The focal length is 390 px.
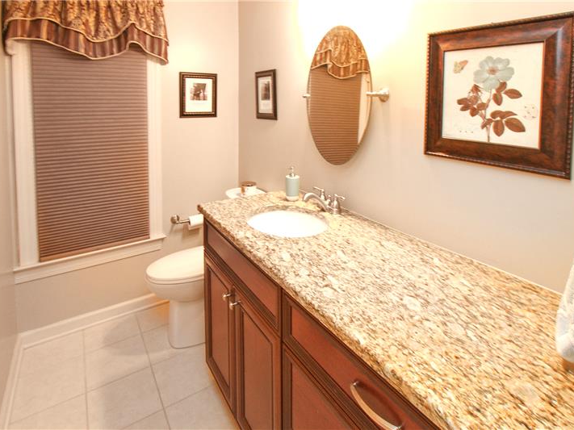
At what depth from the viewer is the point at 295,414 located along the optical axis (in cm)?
121

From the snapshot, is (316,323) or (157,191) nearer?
(316,323)

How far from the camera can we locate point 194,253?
8.33 feet

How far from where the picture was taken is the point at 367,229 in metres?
1.62

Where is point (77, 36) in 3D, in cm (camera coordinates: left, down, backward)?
(117, -100, -211)

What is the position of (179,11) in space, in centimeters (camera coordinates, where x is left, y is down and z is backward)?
(70, -133, -250)

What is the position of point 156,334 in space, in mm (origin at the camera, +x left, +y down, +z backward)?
(866, 790, -2518)

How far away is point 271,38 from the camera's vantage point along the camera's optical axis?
2.36m

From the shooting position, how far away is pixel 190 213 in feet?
9.34

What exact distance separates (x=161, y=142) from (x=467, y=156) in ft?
6.44

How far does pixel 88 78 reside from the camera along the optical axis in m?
2.25

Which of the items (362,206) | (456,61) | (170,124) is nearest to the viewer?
(456,61)

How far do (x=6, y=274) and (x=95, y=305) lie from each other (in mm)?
691

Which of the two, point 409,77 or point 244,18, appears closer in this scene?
point 409,77

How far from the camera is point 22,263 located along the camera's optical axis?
225 cm

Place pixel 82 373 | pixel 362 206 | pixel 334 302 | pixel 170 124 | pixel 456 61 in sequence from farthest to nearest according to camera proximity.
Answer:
pixel 170 124 → pixel 82 373 → pixel 362 206 → pixel 456 61 → pixel 334 302

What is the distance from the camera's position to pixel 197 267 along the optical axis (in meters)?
2.35

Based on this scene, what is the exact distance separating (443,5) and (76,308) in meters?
2.63

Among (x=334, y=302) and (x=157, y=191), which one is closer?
(x=334, y=302)

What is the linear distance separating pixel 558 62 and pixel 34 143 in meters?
2.43

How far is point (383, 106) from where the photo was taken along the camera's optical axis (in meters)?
1.61

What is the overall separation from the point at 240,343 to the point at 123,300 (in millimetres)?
1522

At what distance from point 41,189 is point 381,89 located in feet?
6.49
